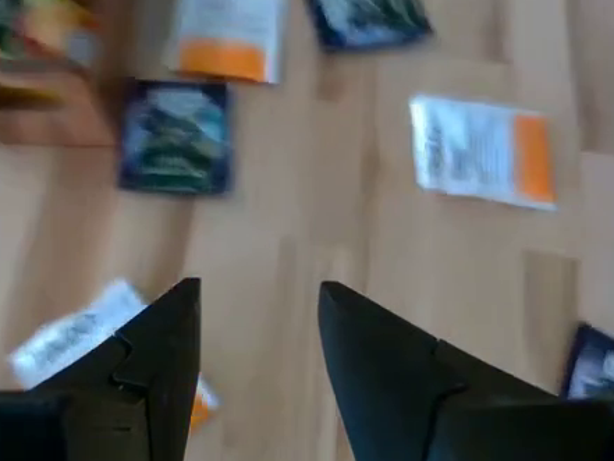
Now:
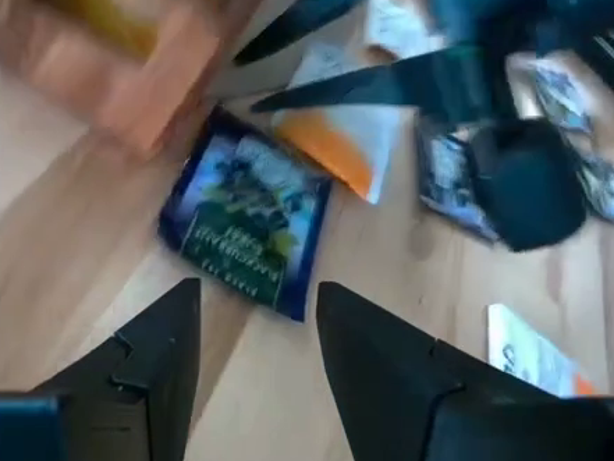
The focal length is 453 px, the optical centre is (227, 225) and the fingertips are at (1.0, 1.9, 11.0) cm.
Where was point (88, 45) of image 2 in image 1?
[34, 113]
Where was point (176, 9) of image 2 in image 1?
[55, 79]
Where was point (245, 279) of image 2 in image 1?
[183, 184]
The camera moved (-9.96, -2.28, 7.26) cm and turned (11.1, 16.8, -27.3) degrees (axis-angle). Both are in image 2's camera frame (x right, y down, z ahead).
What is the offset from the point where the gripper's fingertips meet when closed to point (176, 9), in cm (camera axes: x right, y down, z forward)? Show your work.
Same point in image 1: (55, 79)
Lens distortion: small
With the camera's turn undone = (55, 79) rotated by (-11.1, -16.8, 27.3) degrees = (-19, 56)
Shift in x = -19 − 176 = -195 px
Pixels from centre = -19 − 227 = -246 px
Depth = (focal length × move right − pixels from centre × move ahead) / shift = (453 × (-9.96) − (-246) × 7.26) / (-195) = (-4511.88 − (-1785.96)) / (-195) = -2725.92 / (-195) = 14.0 cm
Right of the camera = (x − centre x) × depth / focal length = (176 − 227) × 14.0 / 453 = -1.6 cm
Down from the camera = (y − centre y) × depth / focal length = (9 − 225) × 14.0 / 453 = -6.7 cm
From the fingertips = (right, down, depth) − fingertips = (-1.6, -6.7, 14.0) − (1.0, 1.9, 11.0) = (-2.6, -8.6, 3.0) cm
If I closed now, would that point be between the fingertips? no
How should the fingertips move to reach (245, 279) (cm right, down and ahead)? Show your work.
Same point in image 1: (183, 184)
Lens distortion: small
With the camera's turn undone = (183, 184) rotated by (-11.1, -16.8, 27.3) degrees = (51, 220)
Shift in x = 51 − 245 = -194 px
Pixels from centre = 51 − 227 = -176 px
Depth = (focal length × move right − pixels from centre × move ahead) / shift = (453 × (-9.96) − (-176) × 7.26) / (-194) = (-4511.88 − (-1277.76)) / (-194) = -3234.12 / (-194) = 16.7 cm
Right of the camera = (x − centre x) × depth / focal length = (245 − 227) × 16.7 / 453 = 0.7 cm
Down from the camera = (y − centre y) × depth / focal length = (279 − 225) × 16.7 / 453 = 2.0 cm
From the fingertips = (right, down, depth) − fingertips = (0.7, 2.0, 16.7) − (1.0, 1.9, 11.0) = (-0.3, 0.1, 5.7) cm
If I closed now, would that point be between the fingertips? no
